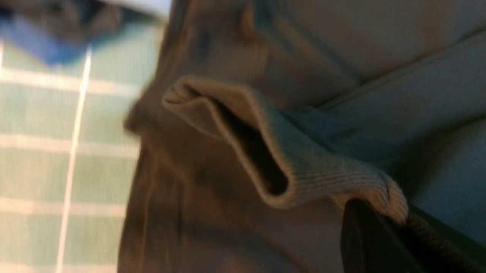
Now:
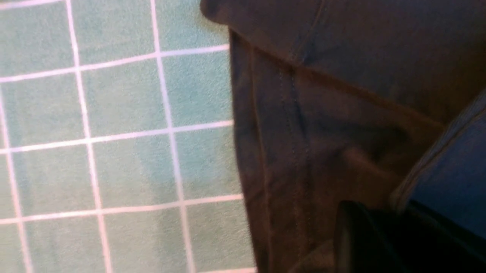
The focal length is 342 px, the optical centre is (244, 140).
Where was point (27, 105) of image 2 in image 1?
out of view
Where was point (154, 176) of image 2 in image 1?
[36, 243]
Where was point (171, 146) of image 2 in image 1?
[59, 218]
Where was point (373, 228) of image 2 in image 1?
on the gripper
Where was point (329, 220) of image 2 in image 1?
out of view
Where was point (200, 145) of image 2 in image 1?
[87, 222]
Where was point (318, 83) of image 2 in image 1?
[197, 192]
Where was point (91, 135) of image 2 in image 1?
out of view
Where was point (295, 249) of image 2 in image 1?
out of view
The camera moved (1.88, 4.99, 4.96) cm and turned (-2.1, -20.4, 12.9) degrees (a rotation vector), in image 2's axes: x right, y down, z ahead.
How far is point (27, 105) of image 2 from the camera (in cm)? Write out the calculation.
Same point in image 1: out of view, so can't triangulate
Depth by eye ≈ 18.6 cm
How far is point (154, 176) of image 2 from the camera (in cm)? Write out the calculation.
Same point in image 1: (36, 243)
Lens distortion: small
With the camera's turn undone = (36, 243) rotated by (2.1, 20.4, -12.9) degrees = (201, 243)
Parallax in y = 243 − 176 = 67 px
Pixels from centre = 243 − 140 = 103 px
Depth = (focal length × move down − pixels from centre × move ahead) / parallax = (342 × 4.99 − 103 × 4.96) / 67 = (1706.58 − 510.88) / 67 = 1195.7 / 67 = 17.8 cm
